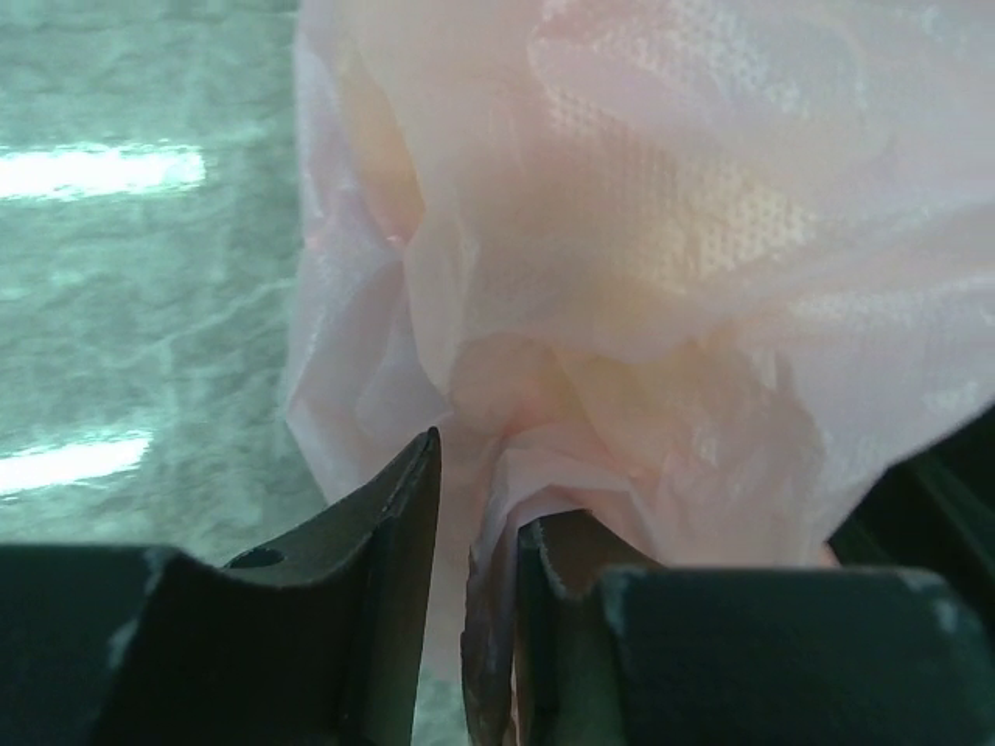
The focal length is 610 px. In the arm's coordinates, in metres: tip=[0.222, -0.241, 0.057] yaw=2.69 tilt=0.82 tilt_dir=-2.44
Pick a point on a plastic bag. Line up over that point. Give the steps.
Plastic bag: at (655, 247)
Going straight down, the gripper lands at: (449, 434)
Error right in the image ≈ 0.062 m
Error up in the image ≈ 0.051 m
Image right, in the arm's axes = (cos(yaw), sin(yaw)) = (cos(2.69), sin(2.69)) = (-0.900, 0.436)
Image up, in the arm's axes = (-sin(yaw), cos(yaw)) = (-0.436, -0.900)
Move = error right × image right + error up × image up = 0.062 × (-0.900, 0.436) + 0.051 × (-0.436, -0.900) = (-0.078, -0.019) m
Target = tip + move = (0.222, -0.241) + (-0.078, -0.019) = (0.144, -0.260) m
Distance to move = √((-0.078)² + (-0.019)²) = 0.080 m
Lined up already (within 0.02 m)? 0.080 ≥ 0.02, so no
